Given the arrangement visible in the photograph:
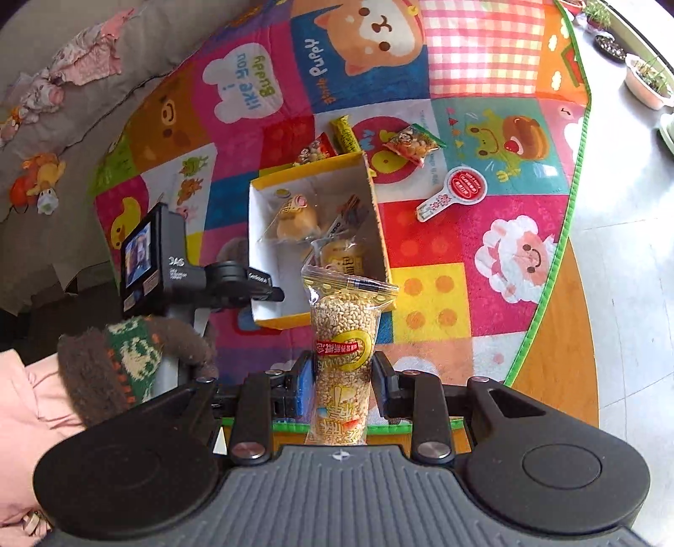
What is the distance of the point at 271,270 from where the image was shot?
0.405 meters

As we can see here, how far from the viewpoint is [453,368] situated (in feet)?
1.180

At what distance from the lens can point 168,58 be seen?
0.737m

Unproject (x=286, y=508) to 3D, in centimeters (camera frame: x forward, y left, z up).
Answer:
(4.2, 0.9, -3.7)

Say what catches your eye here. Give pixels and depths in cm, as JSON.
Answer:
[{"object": "red-and-white spoon-shaped tag", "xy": [457, 192], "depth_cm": 39.1}, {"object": "yellow cheese stick", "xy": [344, 134], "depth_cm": 44.5}, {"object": "green snack pack", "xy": [415, 143], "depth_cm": 41.6}, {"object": "mat", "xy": [527, 253], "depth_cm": 36.7}, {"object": "red snack pack", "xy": [314, 152], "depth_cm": 45.1}]

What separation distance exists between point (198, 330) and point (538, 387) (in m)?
0.395

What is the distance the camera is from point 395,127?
0.451 meters

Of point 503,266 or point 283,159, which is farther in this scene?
point 283,159

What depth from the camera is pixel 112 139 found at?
802 mm

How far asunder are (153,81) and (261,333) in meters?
1.047

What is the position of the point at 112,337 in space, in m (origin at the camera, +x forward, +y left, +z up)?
(0.186, 0.169, -0.037)

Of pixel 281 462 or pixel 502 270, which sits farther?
pixel 502 270

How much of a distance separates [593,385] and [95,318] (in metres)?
1.604

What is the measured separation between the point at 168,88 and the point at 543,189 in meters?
0.662

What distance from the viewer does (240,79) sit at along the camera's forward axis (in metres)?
0.411

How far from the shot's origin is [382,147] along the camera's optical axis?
17.64 inches

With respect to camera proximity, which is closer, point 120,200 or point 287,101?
point 287,101

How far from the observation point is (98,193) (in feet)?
1.922
